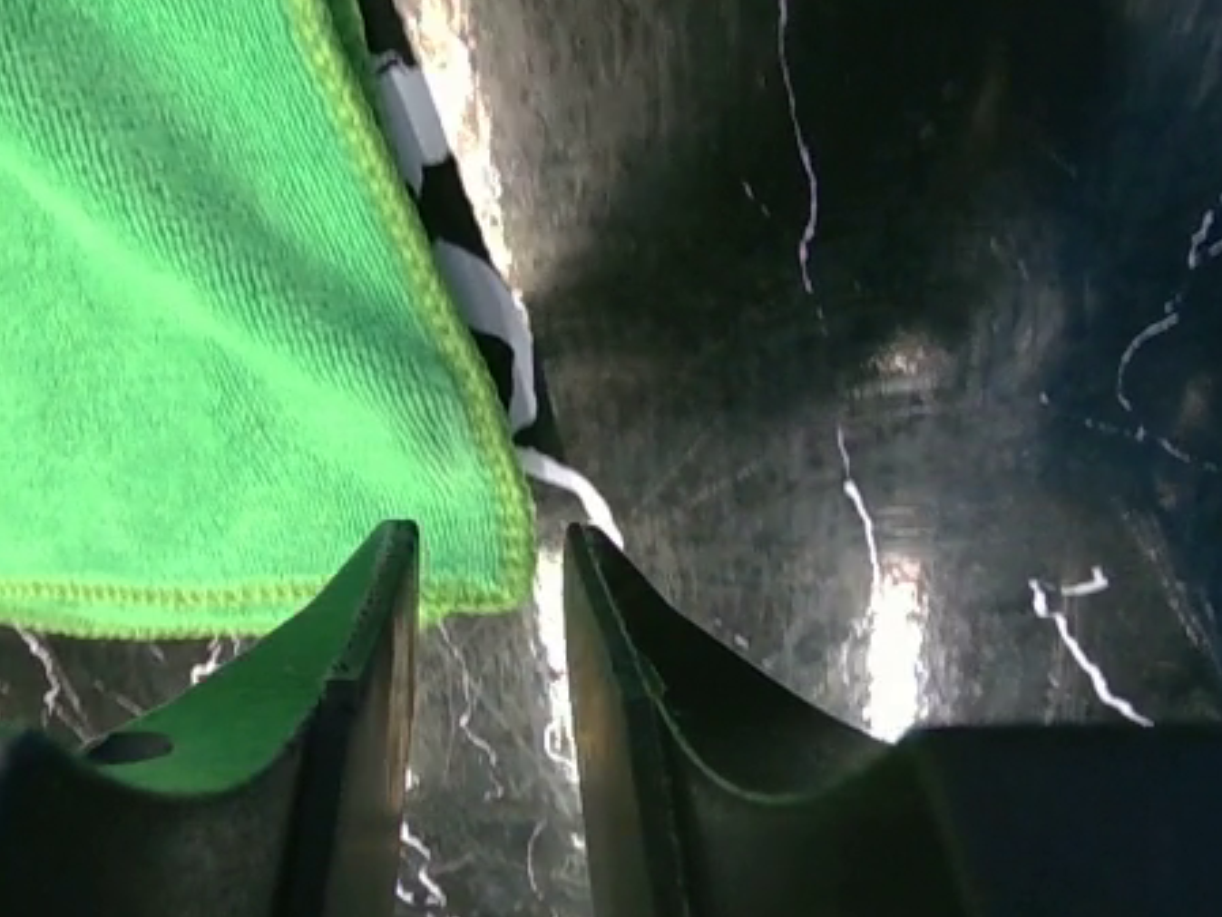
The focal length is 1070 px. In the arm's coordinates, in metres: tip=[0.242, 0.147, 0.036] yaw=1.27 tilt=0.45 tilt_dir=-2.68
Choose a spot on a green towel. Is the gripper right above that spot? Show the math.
Green towel: at (34, 303)
Going straight down, the gripper lands at: (532, 469)
Error right in the picture ≈ -0.088 m
Error up in the picture ≈ 0.017 m
Picture right, in the arm's axes = (cos(yaw), sin(yaw)) = (cos(1.27), sin(1.27)) = (0.296, 0.955)
Picture up, in the arm's axes = (-sin(yaw), cos(yaw)) = (-0.955, 0.296)
Move = error right * picture right + error up * picture up = -0.088 * (0.296, 0.955) + 0.017 * (-0.955, 0.296) = (-0.042, -0.079) m
Target = tip + move = (0.242, 0.147) + (-0.042, -0.079) = (0.200, 0.068) m
Distance to move = sqrt((-0.042)^2 + (-0.079)^2) = 0.089 m
Lined up (within 0.02 m)? 0.089 >= 0.02, so no
